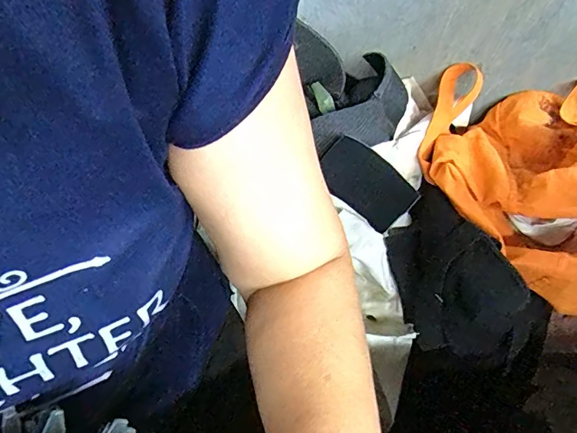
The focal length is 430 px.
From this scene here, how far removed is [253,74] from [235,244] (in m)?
0.109

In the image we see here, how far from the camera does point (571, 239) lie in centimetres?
53.2

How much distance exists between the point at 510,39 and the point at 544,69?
0.076 meters

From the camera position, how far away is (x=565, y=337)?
1.770ft

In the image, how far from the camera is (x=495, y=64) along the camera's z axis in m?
0.578

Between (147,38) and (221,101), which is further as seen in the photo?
(221,101)

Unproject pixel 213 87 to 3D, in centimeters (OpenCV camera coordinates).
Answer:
(-3.0, -5.1, 17.3)

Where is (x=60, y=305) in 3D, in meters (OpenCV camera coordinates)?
(-0.112, 0.043, 0.212)

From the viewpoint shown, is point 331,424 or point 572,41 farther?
point 572,41

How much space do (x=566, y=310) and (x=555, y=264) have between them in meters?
0.092

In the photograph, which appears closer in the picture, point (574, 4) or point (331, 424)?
point (331, 424)

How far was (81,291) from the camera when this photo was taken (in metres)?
0.215

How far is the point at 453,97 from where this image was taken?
22.42 inches

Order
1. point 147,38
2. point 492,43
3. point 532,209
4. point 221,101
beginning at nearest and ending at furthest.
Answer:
1. point 147,38
2. point 221,101
3. point 532,209
4. point 492,43

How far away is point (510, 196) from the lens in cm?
48.9

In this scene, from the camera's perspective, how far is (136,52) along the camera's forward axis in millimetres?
155

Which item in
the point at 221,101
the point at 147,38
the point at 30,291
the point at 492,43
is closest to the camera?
the point at 147,38

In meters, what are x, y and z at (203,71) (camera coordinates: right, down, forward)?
(-0.033, -0.056, 0.168)

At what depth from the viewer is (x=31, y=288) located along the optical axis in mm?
200

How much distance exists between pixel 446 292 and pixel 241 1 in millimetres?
397

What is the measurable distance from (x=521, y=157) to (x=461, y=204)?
0.171m

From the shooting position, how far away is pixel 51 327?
8.49 inches

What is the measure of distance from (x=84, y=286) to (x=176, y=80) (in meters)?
0.115
